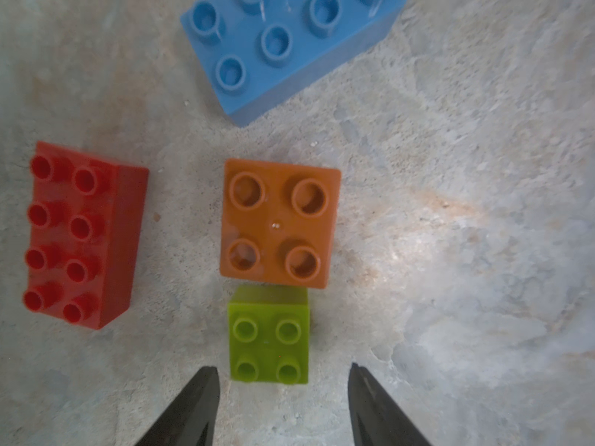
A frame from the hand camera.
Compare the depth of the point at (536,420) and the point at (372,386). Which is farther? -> The point at (536,420)
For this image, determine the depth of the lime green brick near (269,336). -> Approximately 8.9 centimetres
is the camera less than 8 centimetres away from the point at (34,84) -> No
